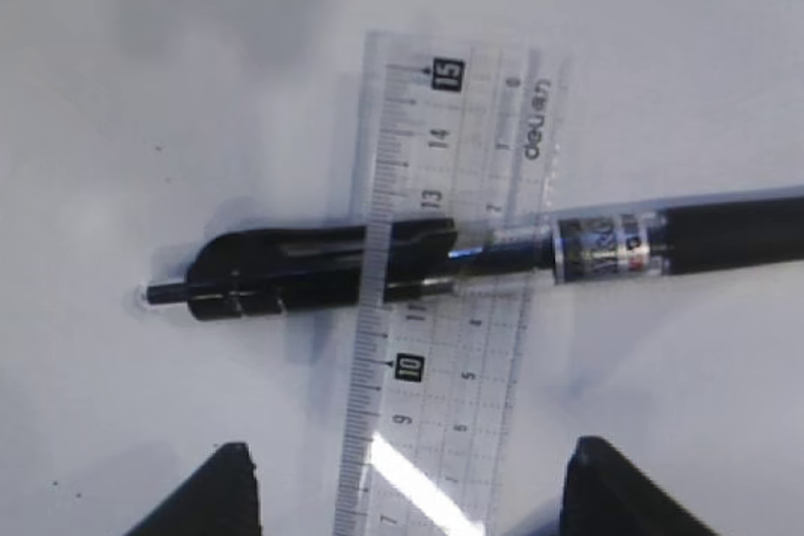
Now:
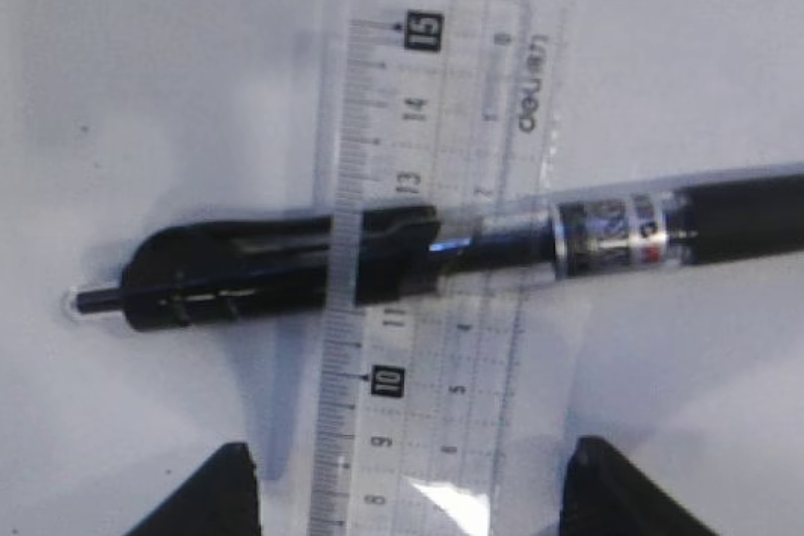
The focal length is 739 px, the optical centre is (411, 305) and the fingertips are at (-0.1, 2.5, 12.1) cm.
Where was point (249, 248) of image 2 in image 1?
[295, 252]
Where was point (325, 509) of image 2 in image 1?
[352, 477]
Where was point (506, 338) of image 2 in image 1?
[511, 333]
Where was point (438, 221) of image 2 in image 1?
[455, 231]
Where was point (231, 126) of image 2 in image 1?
[282, 148]
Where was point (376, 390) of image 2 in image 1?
[399, 374]
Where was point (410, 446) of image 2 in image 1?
[427, 424]
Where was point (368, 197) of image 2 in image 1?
[397, 210]
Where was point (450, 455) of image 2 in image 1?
[461, 432]
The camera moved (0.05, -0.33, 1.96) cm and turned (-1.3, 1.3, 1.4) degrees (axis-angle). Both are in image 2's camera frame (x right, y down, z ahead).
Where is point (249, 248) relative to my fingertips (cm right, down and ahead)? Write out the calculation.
Match in image 1: (295, 252)
Lens distortion: small
Corrected for the turn = (295, 252) rotated by (1.3, -1.3, -1.4) degrees = (276, 238)
Parallax in x = 276 − 249 = 27 px
Pixels from centre = 276 − 411 = -135 px
Depth = (focal length × move right − pixels from centre × move ahead) ÷ parallax = (739 × 0.05 − (-135) × 1.96) ÷ 27 = (36.95 − (-264.6)) ÷ 27 = 301.55 ÷ 27 = 11.2 cm
Right of the camera = (x − centre x) × depth ÷ focal length = (249 − 411) × 11.2 ÷ 739 = -2.5 cm
Down from the camera = (y − centre y) × depth ÷ focal length = (248 − 305) × 11.2 ÷ 739 = -0.9 cm
Offset = (right, down, depth) − fingertips = (-2.5, -0.9, 11.2) − (-0.1, 2.5, 12.1) = (-2.4, -3.4, -0.9) cm
Between the fingers? no
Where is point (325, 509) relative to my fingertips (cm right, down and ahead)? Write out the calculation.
Match in image 1: (352, 477)
Lens distortion: small
Corrected for the turn = (352, 477) rotated by (1.3, -1.3, -1.4) degrees = (339, 461)
Parallax in y = 461 − 509 = -48 px
Pixels from centre = 461 − 305 = 156 px
Depth = (focal length × move down − pixels from centre × move ahead) ÷ parallax = (739 × (-0.33) − 156 × 1.96) ÷ (-48) = (-243.87 − 305.76) ÷ (-48) = -549.63 ÷ (-48) = 11.5 cm
Right of the camera = (x − centre x) × depth ÷ focal length = (325 − 411) × 11.5 ÷ 739 = -1.3 cm
Down from the camera = (y − centre y) × depth ÷ focal length = (509 − 305) × 11.5 ÷ 739 = 3.2 cm
Offset = (right, down, depth) − fingertips = (-1.3, 3.2, 11.5) − (-0.1, 2.5, 12.1) = (-1.2, 0.7, -0.6) cm
Between the fingers? yes
